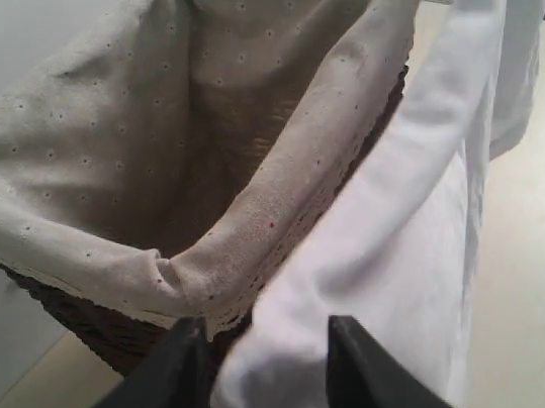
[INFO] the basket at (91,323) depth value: 374 millimeters.
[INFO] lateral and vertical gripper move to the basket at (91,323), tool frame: Left by 128 millimeters, down by 132 millimeters.
